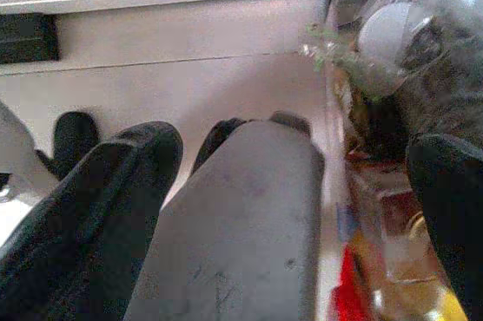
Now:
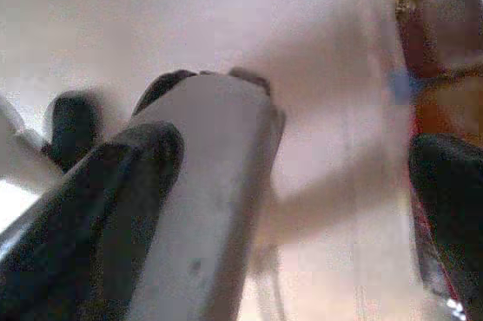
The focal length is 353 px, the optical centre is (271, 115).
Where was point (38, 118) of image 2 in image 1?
[44, 137]
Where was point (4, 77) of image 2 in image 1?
[15, 101]
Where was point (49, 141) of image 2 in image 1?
[52, 159]
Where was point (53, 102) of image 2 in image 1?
[56, 124]
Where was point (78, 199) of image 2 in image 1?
on the gripper
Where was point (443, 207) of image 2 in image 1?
on the gripper
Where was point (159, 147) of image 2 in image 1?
on the gripper
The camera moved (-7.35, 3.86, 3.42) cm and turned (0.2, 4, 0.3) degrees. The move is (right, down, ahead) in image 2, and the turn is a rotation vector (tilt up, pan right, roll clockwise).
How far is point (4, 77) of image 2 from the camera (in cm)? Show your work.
Same point in image 1: (15, 101)
Lens distortion: small
Without the rotation = (15, 101) rotated by (-0.2, -4, -0.3) degrees = (-25, 103)
Disparity in x = -25 - 4 = -29 px
Pixels from centre = -25 - 271 = -296 px
Depth = (focal length · move right - pixels from centre · move ahead) / disparity = (353 · (-7.35) - (-296) · 3.42) / (-29) = (-2594.55 - (-1012.32)) / (-29) = -1582.23 / (-29) = 54.6 cm
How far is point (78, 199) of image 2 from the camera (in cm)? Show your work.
Same point in image 1: it moves with the camera, so can't triangulate
Depth by eye ≈ 6.1 cm
